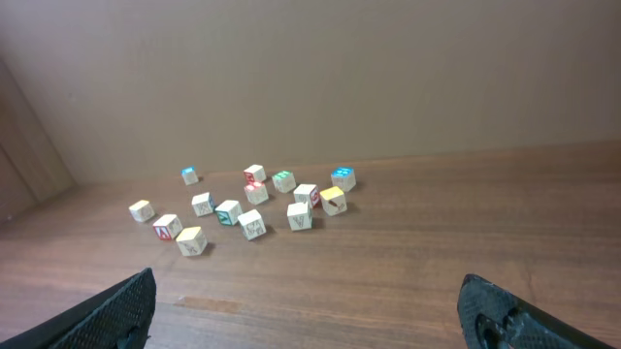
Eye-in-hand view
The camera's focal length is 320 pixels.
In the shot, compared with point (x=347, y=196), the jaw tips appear lower.
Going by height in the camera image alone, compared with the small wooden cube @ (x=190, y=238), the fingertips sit lower.
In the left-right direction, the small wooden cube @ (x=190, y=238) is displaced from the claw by 170 millimeters to the left.
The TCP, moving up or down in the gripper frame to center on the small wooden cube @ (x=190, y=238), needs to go 201 millimeters down.
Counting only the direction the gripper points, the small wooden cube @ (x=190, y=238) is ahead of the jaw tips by 297 millimeters.
